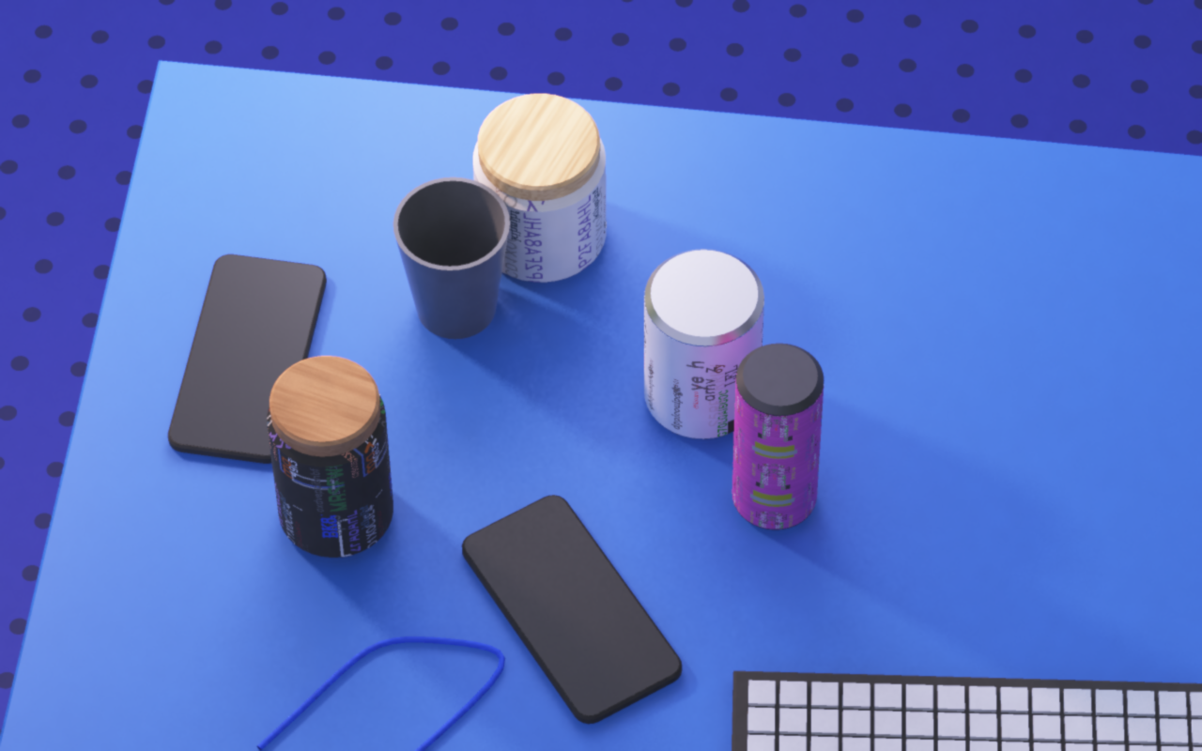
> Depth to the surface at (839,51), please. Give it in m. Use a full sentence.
As far as I can tell, the surface at (839,51) is 3.76 meters from the camera.
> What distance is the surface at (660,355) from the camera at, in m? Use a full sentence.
The camera is separated from the surface at (660,355) by 2.65 meters.
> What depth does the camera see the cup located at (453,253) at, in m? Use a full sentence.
The camera's distance to the cup located at (453,253) comes out to 2.77 meters.
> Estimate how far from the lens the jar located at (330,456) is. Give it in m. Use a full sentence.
From where the picture was taken, the jar located at (330,456) is about 2.57 meters away.
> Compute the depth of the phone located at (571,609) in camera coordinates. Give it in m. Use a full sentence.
The phone located at (571,609) sits 2.63 meters from the camera.
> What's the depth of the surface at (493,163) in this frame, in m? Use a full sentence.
Along the camera's viewing axis, the surface at (493,163) is 2.71 meters out.
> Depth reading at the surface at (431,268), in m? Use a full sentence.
The z-distance from the camera to the surface at (431,268) is 2.68 meters.
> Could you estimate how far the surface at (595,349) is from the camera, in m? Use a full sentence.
The depth at the surface at (595,349) is 2.75 meters.
